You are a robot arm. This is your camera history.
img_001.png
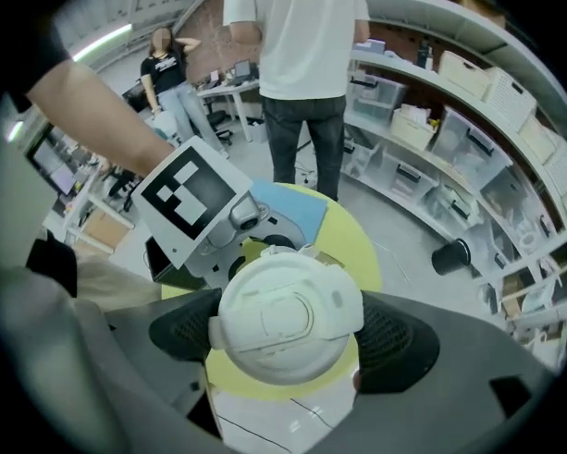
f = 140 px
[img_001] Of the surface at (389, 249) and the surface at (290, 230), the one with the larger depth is the surface at (389, 249).
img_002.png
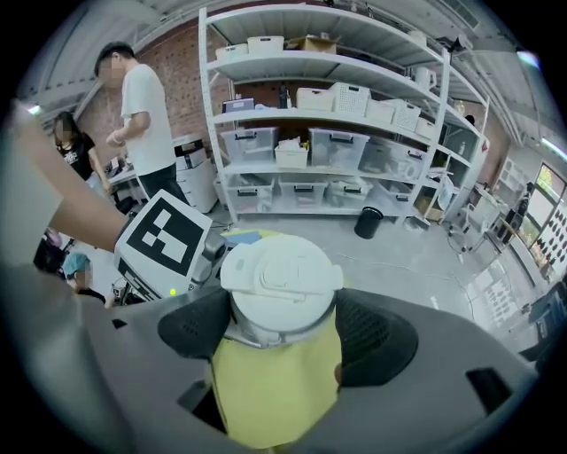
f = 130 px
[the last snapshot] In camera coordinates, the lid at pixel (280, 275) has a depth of 8 centimetres.
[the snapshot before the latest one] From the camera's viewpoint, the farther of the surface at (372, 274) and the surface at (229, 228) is the surface at (372, 274).
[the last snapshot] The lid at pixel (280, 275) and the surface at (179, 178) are 163 centimetres apart.
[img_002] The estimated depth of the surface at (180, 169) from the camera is 114 centimetres.
